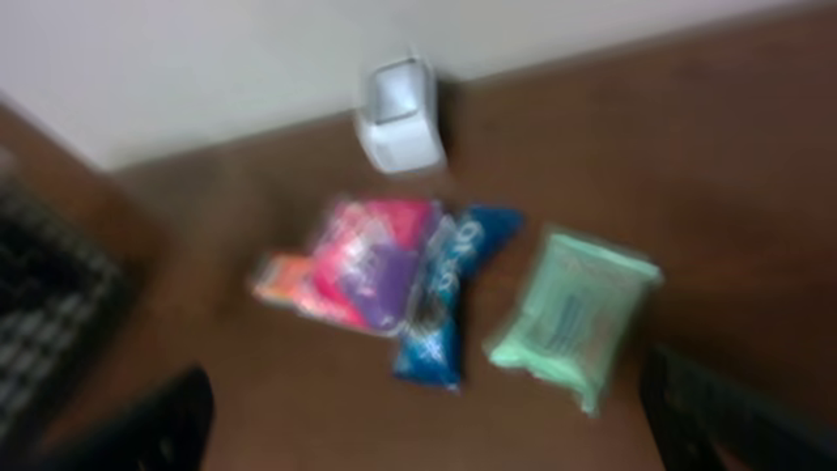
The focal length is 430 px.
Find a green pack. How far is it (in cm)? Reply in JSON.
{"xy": [559, 340], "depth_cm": 30.7}
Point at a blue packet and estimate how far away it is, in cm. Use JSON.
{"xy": [472, 241], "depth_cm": 38.9}
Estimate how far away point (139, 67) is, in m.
0.703
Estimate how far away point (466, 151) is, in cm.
52.0
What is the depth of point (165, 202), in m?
0.747
